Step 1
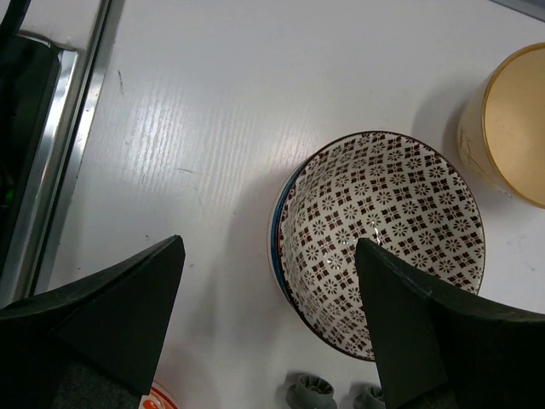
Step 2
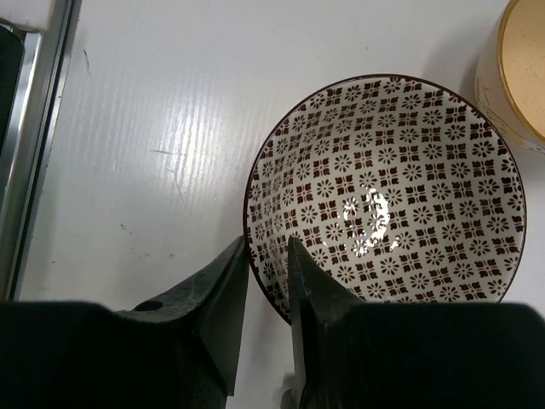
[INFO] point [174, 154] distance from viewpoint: 218mm
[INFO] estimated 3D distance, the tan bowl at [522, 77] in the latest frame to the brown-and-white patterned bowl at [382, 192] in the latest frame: 136mm
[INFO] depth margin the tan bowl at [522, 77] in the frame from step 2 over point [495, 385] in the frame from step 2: 193mm
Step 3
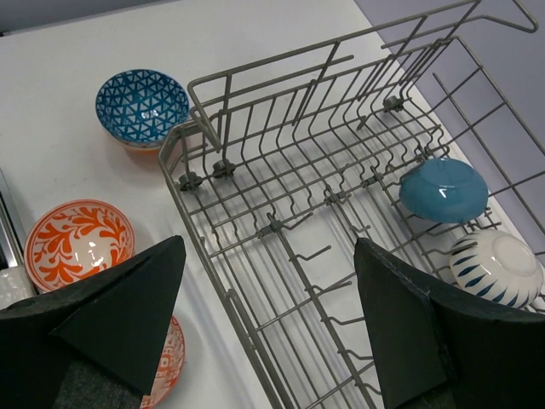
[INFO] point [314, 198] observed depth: 515mm
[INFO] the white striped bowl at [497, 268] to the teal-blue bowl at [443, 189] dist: 115mm
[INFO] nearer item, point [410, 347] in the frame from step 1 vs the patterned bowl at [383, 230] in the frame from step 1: point [410, 347] in the frame from step 1
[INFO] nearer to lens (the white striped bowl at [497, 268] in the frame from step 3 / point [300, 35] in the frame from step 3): the white striped bowl at [497, 268] in the frame from step 3
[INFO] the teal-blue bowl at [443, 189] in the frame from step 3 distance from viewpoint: 436mm
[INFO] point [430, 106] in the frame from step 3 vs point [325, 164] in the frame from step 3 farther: point [430, 106] in the frame from step 3
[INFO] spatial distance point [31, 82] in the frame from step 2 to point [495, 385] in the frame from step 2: 271mm
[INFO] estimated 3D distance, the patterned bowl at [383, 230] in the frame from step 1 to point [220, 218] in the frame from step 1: 114mm
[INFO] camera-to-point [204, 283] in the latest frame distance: 450mm
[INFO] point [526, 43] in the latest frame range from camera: 468mm
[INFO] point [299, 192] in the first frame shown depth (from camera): 173mm
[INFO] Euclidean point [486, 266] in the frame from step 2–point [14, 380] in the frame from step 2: 183mm
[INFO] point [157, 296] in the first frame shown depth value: 119mm
